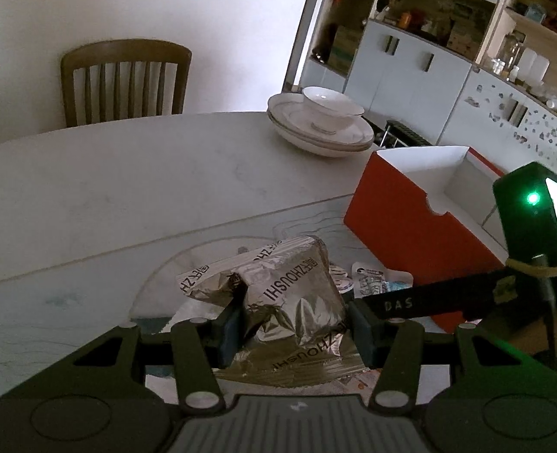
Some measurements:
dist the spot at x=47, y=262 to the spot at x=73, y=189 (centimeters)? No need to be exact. 12 centimeters
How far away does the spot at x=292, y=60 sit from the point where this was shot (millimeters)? 2969 millimeters
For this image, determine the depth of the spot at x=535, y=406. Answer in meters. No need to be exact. 0.04 meters
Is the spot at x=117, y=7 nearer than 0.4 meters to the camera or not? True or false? false
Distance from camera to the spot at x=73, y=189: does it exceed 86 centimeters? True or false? false
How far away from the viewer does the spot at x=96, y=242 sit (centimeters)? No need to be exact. 30 centimeters
